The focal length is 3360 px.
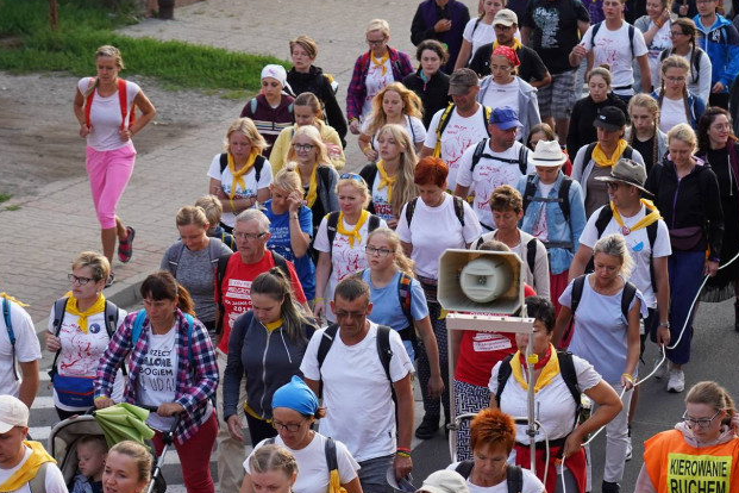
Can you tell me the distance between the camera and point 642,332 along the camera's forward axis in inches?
837

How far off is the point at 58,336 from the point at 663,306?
14.9ft

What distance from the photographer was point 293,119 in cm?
2630

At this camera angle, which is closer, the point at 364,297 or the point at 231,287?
the point at 364,297

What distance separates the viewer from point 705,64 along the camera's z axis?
94.8 ft

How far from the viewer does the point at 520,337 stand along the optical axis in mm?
16447

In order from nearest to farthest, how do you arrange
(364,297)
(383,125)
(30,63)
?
(364,297), (383,125), (30,63)

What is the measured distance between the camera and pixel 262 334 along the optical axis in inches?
715

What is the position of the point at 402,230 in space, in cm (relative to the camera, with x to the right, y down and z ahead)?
(22, -10, 2187)

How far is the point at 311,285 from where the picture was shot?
22.9 metres

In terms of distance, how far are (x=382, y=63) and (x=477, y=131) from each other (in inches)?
157

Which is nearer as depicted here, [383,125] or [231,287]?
[231,287]

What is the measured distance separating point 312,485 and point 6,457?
146 centimetres

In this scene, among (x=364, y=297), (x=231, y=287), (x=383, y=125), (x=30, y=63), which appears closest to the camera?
(x=364, y=297)

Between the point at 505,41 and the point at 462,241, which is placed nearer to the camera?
the point at 462,241

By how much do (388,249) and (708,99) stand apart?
1101 cm

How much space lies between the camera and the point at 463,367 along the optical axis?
1918 centimetres

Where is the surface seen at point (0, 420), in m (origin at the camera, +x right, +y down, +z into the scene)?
(-1.59, 0.75, 14.53)

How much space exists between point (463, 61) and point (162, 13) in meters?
12.9

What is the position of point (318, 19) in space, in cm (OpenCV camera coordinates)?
(-68, -303, 4494)

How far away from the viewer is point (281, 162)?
971 inches

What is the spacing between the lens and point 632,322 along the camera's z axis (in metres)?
19.6

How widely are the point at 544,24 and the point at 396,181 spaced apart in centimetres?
902
